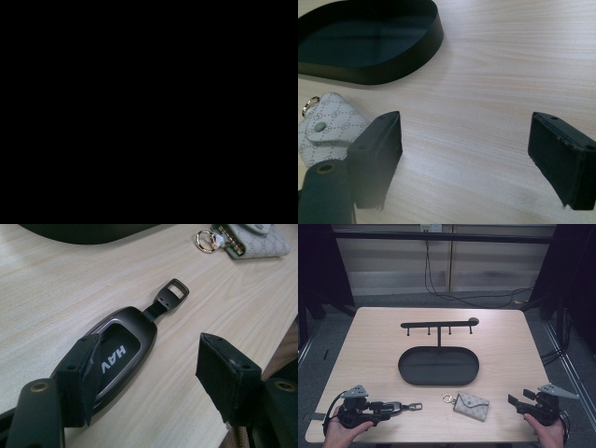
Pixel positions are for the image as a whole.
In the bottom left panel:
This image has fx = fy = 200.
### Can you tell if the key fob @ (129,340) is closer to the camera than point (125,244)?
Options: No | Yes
Yes

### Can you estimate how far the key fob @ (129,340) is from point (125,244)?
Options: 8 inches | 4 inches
4 inches

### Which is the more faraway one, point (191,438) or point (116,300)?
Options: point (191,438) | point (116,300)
point (116,300)

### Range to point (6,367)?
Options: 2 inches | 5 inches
5 inches

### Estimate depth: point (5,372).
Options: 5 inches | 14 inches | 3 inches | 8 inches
5 inches

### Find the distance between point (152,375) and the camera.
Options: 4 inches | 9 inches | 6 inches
6 inches

